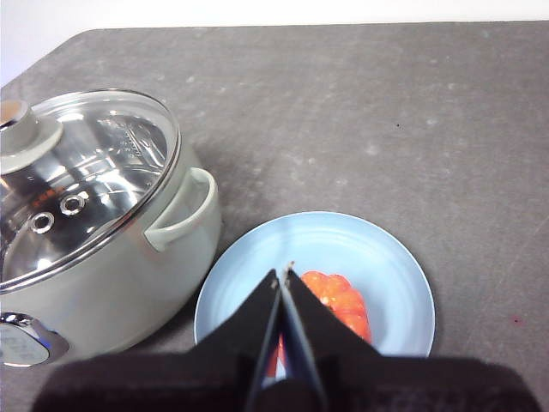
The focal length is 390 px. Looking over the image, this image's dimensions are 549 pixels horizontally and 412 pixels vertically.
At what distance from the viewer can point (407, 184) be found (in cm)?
42.6

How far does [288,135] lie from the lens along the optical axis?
52.1cm

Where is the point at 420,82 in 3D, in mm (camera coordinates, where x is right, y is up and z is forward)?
(196, 172, 546)

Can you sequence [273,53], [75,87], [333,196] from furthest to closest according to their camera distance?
[75,87] → [273,53] → [333,196]

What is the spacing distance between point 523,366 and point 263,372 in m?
0.283

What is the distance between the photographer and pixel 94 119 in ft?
1.330

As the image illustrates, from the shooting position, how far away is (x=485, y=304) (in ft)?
1.062

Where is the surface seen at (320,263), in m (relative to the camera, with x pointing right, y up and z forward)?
(0.038, -0.058, 0.377)

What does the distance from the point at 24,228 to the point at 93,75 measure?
0.463 meters

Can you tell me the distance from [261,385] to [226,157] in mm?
446

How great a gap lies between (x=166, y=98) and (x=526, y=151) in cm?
52.3

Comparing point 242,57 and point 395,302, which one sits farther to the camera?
point 242,57

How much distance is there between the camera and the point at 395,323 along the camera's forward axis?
324mm

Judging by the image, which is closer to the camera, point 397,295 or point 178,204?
point 178,204

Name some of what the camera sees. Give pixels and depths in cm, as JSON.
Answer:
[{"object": "pumpkin", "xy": [339, 300], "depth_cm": 28.7}]

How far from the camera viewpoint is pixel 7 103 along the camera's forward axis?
0.988 feet

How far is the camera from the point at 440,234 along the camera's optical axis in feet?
1.233

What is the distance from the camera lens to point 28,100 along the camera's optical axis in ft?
2.388
